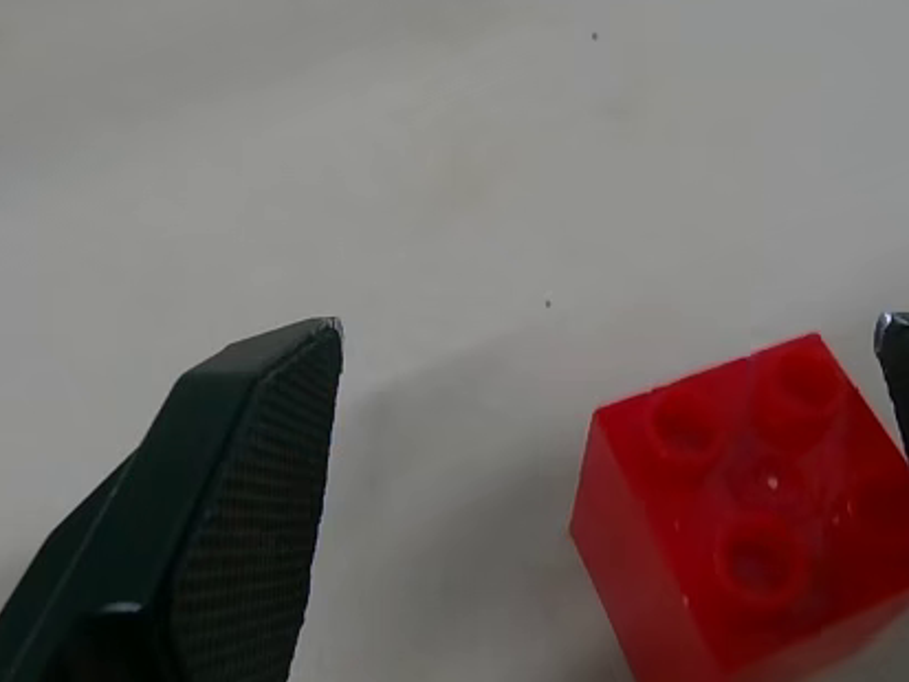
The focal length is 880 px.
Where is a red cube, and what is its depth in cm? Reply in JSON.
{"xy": [756, 524], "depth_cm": 9.0}
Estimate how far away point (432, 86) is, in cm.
17.2
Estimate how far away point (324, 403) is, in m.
0.094
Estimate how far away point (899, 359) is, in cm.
9.8
